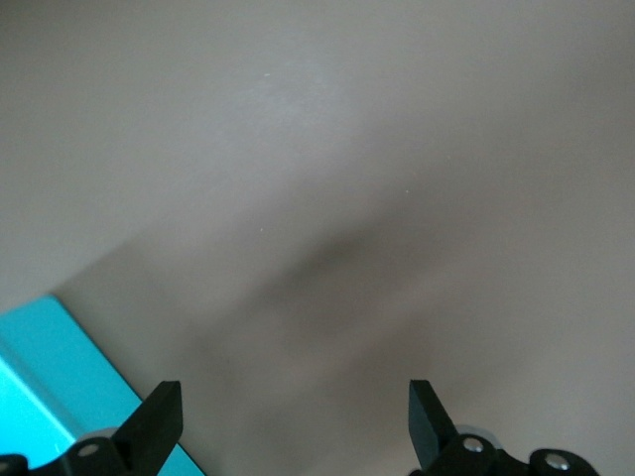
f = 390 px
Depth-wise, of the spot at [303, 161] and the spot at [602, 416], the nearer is the spot at [303, 161].
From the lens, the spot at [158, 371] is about 41.1 cm away.
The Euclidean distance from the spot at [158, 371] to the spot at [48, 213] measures 19.3 cm.
